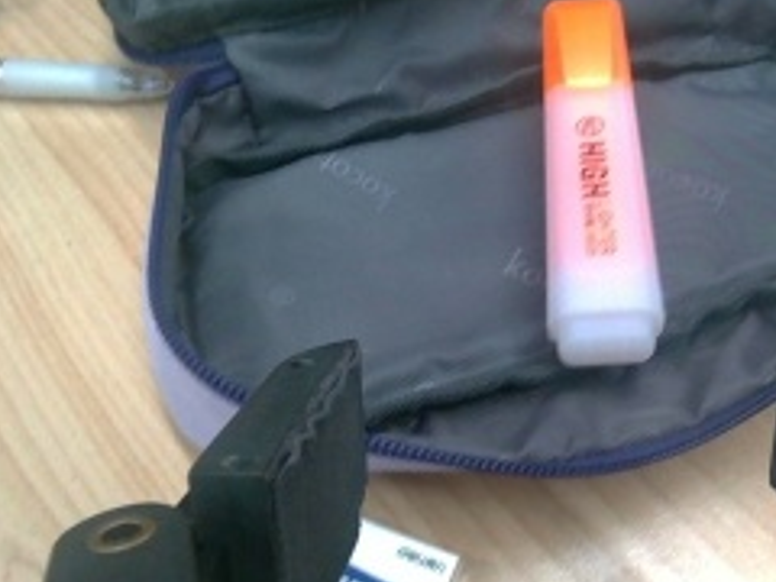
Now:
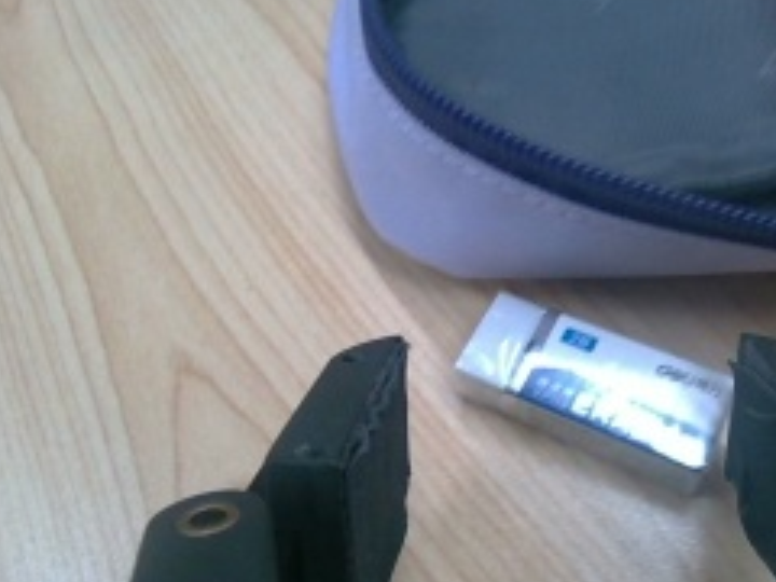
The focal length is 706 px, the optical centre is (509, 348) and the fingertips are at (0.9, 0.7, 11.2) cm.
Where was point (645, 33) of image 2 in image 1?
[417, 231]
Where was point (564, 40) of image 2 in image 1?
[349, 238]
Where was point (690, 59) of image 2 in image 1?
[451, 258]
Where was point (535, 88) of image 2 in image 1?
[320, 289]
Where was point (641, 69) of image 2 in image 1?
[411, 267]
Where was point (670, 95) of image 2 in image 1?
[432, 293]
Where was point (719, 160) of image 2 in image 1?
[462, 358]
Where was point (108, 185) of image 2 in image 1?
out of view
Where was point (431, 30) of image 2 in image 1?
[236, 229]
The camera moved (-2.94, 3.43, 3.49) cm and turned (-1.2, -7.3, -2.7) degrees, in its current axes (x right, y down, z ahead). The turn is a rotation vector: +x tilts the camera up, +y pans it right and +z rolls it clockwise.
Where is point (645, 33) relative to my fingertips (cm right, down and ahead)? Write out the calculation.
In image 1: (417, 231)
Lens distortion: small
With the camera's turn undone = (417, 231) rotated by (1.2, 7.3, 2.7) degrees = (513, 215)
Disparity in y = 215 - 33 = 182 px
Pixels from centre = 215 - 348 = -133 px
Depth = (focal length × move down - pixels from centre × move ahead) / disparity = (706 × 3.43 - (-133) × 3.49) / 182 = (2421.58 - (-464.17)) / 182 = 2885.75 / 182 = 15.9 cm
Right of the camera = (x - centre x) × depth / focal length = (645 - 509) × 15.9 / 706 = 3.1 cm
Down from the camera = (y - centre y) × depth / focal length = (33 - 348) × 15.9 / 706 = -7.1 cm
From the fingertips = (right, down, depth) - fingertips = (3.1, -7.1, 15.9) - (0.9, 0.7, 11.2) = (2.2, -7.8, 4.7) cm
If I closed now, would that point be between the fingertips? no
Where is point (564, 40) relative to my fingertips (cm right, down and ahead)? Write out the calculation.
In image 1: (349, 238)
Lens distortion: small
With the camera's turn undone = (349, 238) rotated by (1.2, 7.3, 2.7) degrees = (447, 220)
Disparity in y = 220 - 40 = 180 px
Pixels from centre = 220 - 348 = -128 px
Depth = (focal length × move down - pixels from centre × move ahead) / disparity = (706 × 3.43 - (-128) × 3.49) / 180 = (2421.58 - (-446.72)) / 180 = 2868.3 / 180 = 15.9 cm
Right of the camera = (x - centre x) × depth / focal length = (564 - 509) × 15.9 / 706 = 1.2 cm
Down from the camera = (y - centre y) × depth / focal length = (40 - 348) × 15.9 / 706 = -6.9 cm
From the fingertips = (right, down, depth) - fingertips = (1.2, -6.9, 15.9) - (0.9, 0.7, 11.2) = (0.3, -7.6, 4.7) cm
If I closed now, would that point be between the fingertips? no
